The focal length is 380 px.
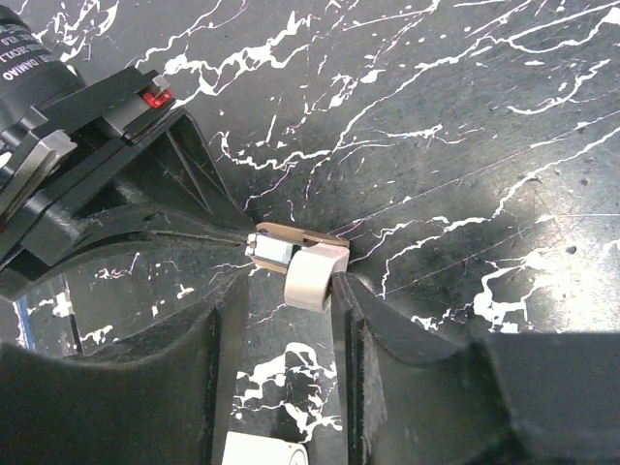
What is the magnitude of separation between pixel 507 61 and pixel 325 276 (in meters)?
0.131

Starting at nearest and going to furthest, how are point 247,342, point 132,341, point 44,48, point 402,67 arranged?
point 132,341
point 44,48
point 402,67
point 247,342

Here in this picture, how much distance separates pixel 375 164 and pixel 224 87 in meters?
0.118

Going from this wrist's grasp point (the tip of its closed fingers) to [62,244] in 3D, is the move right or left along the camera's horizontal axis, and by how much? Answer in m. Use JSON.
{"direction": "left", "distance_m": 0.070}

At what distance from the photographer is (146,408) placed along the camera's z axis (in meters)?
0.054

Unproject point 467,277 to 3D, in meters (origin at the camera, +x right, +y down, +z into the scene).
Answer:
(0.076, 0.020, 0.185)

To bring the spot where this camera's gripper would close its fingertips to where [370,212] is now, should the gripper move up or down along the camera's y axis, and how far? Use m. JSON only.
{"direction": "up", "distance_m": 0.029}

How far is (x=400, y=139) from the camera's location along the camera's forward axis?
199mm

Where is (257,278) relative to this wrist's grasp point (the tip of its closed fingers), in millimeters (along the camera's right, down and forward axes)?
(-26, 10, 91)

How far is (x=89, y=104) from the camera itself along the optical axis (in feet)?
0.436

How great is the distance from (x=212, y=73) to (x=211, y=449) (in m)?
0.231

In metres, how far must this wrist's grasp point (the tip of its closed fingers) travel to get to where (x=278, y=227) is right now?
0.075

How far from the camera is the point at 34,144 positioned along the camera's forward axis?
10.6 cm

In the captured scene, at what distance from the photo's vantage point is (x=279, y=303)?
233mm

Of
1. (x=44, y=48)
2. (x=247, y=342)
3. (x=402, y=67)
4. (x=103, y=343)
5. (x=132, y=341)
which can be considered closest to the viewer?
(x=132, y=341)

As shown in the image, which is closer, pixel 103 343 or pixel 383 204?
pixel 383 204

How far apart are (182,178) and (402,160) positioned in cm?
11.2

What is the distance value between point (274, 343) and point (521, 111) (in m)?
0.183

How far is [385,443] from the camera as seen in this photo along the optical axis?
2.95 inches

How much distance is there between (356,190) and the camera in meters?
0.210

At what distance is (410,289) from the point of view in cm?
19.8

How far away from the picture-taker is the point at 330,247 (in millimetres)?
195

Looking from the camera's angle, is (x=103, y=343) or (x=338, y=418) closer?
(x=338, y=418)

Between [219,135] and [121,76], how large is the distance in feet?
0.325

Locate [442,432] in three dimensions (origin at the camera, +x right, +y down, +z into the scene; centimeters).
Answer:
(1.8, 2.7, 5.2)

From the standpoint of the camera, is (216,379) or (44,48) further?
(44,48)

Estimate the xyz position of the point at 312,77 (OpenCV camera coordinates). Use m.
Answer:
(0.001, -0.092, 0.221)
